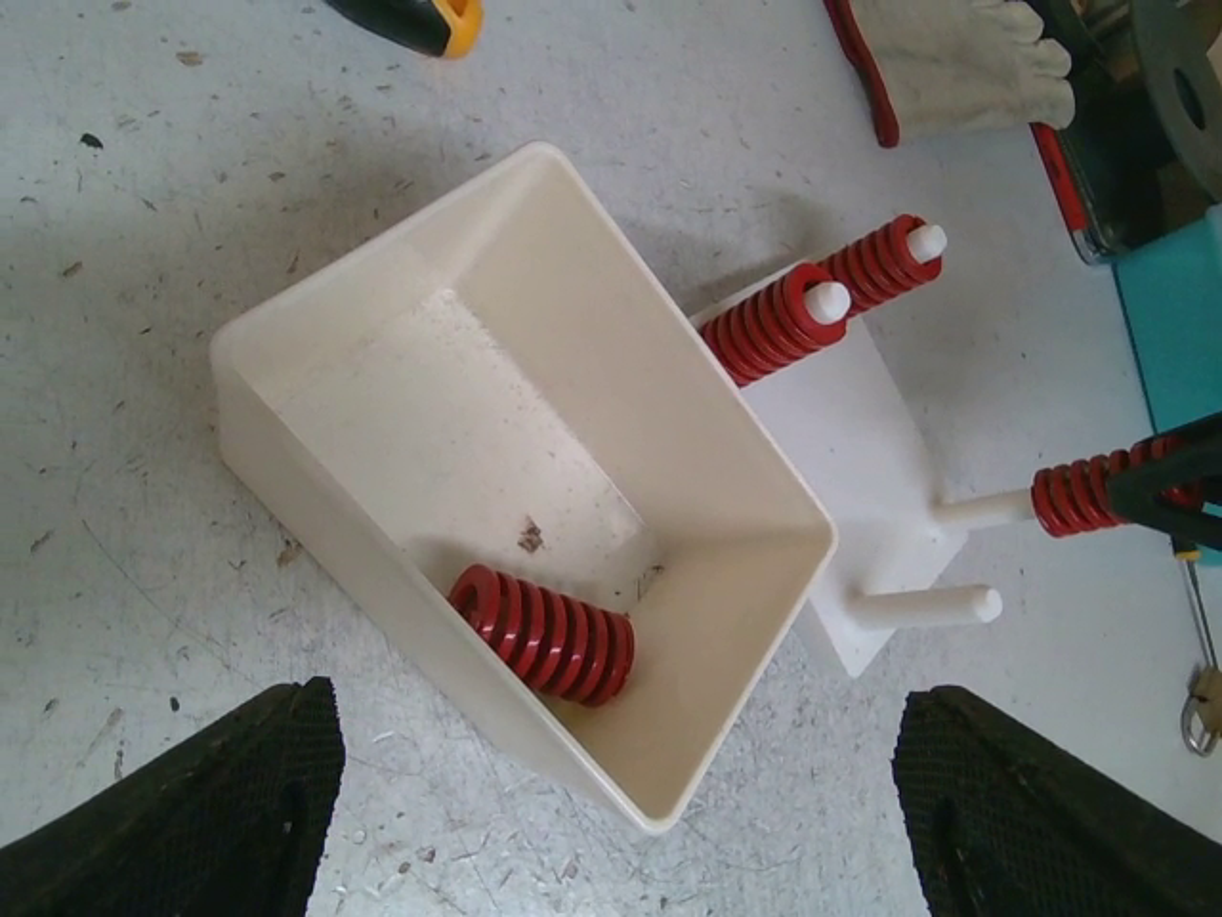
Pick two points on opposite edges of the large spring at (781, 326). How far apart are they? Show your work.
True size ≈ 2.7 cm
Edges: (759, 291), (800, 355)
Size in pixels = √((800 - 759)² + (355 - 291)²) = 76 px
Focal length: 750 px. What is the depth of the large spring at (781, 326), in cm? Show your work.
Depth = focal length × true size / size in pixels = 750 × 2.7 / 76 = 26.6 cm
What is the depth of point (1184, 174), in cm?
56.9
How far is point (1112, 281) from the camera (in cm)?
58.9
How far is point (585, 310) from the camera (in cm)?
22.4
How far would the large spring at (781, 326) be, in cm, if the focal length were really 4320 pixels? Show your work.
Depth = focal length × true size / size in pixels = 4320 × 2.7 / 76 = 153.5 cm
